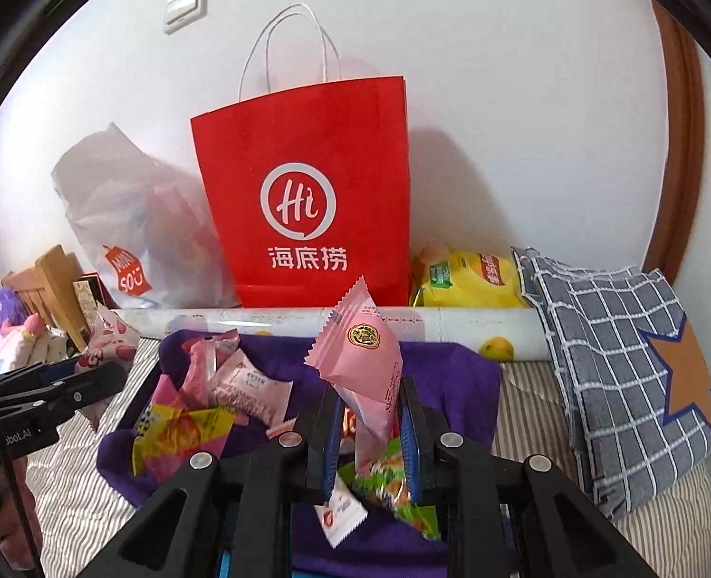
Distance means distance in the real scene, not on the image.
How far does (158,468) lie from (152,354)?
231mm

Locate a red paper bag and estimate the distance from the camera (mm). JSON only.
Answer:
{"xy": [308, 190], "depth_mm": 275}

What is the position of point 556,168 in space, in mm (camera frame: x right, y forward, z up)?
(280, 317, 179)

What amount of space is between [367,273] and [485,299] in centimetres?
13.9

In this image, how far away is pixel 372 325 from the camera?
0.375 ft

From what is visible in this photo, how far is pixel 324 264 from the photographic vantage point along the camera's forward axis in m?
0.318

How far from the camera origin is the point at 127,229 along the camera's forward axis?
28.2cm

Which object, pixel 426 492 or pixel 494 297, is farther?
pixel 494 297

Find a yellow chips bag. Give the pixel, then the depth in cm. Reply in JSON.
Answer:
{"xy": [469, 281], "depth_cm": 33.2}

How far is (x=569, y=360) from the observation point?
7.82 inches

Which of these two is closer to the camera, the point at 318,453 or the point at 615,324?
the point at 318,453

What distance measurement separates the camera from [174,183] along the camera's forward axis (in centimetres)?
33.5

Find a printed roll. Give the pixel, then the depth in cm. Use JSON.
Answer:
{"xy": [460, 321], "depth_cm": 28.1}

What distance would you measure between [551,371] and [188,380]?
37.4 centimetres

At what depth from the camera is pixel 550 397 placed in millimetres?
235

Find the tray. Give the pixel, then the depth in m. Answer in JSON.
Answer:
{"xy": [451, 366], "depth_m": 0.254}

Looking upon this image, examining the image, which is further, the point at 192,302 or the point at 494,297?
the point at 192,302

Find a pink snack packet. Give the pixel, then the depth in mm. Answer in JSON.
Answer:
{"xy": [360, 357], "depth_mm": 105}

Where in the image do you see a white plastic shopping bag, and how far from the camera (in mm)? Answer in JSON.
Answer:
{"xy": [127, 223], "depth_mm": 278}

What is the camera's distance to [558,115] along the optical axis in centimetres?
27.6

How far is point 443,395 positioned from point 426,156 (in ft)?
0.970

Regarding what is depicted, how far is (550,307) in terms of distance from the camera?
0.774 feet

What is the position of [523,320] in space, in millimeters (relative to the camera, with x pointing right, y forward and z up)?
(179, 273, -31)
